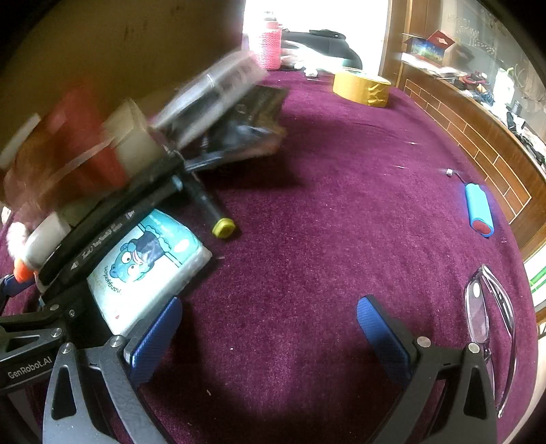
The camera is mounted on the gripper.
the spot at pixel (188, 297)/the spot at pixel (406, 81) closer to camera	spot at pixel (188, 297)
Euclidean the spot at pixel (358, 300)–the spot at pixel (146, 227) (inches)	5.5
the spot at pixel (230, 190) depth (inches)	6.3
camera range to the spot at pixel (358, 300) (inches)	4.3
